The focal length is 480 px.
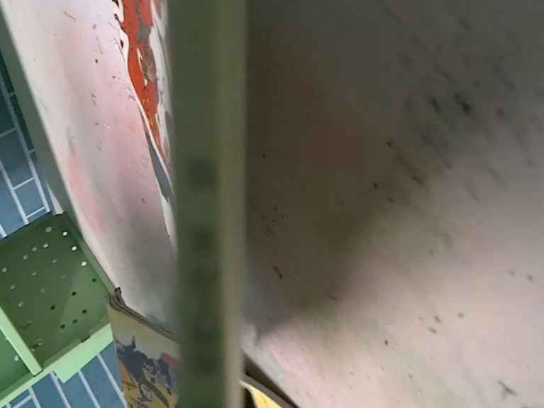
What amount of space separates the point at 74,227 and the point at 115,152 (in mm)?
394

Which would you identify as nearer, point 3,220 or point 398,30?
point 398,30

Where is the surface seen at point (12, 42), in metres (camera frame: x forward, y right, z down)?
(0.425, -0.256, -0.147)

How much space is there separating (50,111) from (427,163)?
41.3cm

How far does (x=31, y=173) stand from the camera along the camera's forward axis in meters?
0.717

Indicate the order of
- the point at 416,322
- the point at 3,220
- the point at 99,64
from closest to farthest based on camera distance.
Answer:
the point at 416,322 → the point at 99,64 → the point at 3,220

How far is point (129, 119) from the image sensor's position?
259mm

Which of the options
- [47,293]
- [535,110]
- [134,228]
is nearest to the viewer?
[535,110]

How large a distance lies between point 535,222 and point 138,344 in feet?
0.962

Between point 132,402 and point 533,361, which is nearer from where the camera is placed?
point 533,361

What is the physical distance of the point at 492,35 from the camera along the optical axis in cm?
8.5

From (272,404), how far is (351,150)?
17.9 cm

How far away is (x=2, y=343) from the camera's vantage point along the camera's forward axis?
0.568 meters

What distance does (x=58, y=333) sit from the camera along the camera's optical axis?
1.913 feet

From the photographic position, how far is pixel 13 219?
0.762m

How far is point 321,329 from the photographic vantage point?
7.70 inches

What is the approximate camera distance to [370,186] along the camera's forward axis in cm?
13.0

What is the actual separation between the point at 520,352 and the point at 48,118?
44.4 cm

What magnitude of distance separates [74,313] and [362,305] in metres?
0.528

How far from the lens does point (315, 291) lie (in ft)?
0.608

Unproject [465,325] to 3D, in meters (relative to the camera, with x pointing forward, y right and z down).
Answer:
(0.130, 0.046, 0.026)

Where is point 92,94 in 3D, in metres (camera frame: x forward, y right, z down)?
(0.291, -0.117, -0.066)

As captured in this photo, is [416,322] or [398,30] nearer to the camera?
[398,30]
